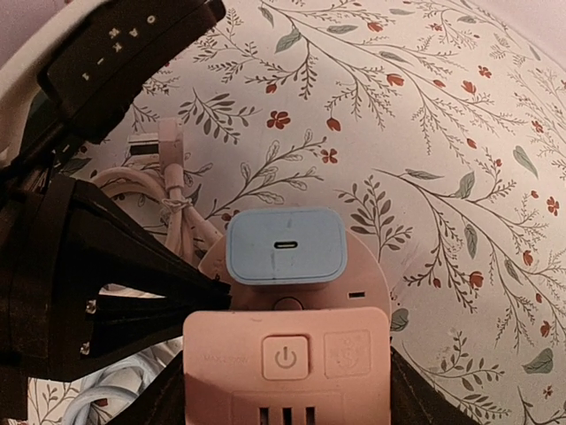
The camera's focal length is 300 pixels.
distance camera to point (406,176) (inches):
7.5
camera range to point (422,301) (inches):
6.4
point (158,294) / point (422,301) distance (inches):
5.7
